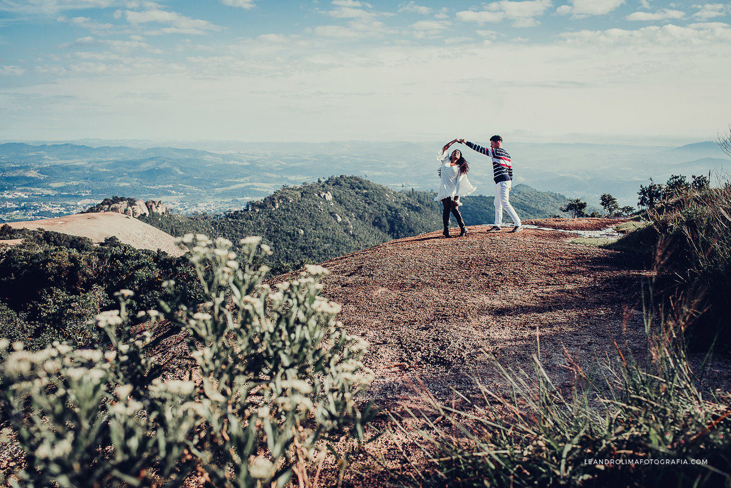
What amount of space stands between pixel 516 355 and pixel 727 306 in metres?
2.34

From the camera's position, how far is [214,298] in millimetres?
2129

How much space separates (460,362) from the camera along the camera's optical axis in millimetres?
4262

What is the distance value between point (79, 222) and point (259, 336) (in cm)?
6665

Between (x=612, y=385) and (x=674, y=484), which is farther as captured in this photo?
(x=612, y=385)

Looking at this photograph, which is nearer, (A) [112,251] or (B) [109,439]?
(B) [109,439]

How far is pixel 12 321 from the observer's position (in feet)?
52.9

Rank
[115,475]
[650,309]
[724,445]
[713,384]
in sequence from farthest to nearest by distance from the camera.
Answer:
[650,309], [713,384], [724,445], [115,475]

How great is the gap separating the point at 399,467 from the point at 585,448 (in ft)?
4.28

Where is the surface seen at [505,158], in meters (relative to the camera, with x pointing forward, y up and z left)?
(9.09, 2.07, -3.39)

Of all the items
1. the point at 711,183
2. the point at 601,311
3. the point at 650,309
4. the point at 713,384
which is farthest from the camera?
the point at 711,183

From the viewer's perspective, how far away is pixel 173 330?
233 inches

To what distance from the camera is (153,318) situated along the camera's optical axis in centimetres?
255

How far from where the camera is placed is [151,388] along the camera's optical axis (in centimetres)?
187

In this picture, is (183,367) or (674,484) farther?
(183,367)

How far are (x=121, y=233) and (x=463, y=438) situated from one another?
226 ft

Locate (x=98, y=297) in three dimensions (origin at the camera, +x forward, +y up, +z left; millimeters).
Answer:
(17125, -2412, 12159)

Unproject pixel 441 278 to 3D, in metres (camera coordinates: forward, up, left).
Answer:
(7.14, -0.66, -1.45)

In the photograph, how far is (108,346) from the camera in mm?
6148

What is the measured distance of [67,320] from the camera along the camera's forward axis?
16250 millimetres

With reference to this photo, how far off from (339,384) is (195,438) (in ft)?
2.94

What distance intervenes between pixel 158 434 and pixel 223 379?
1.70 feet

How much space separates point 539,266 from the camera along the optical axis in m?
7.42
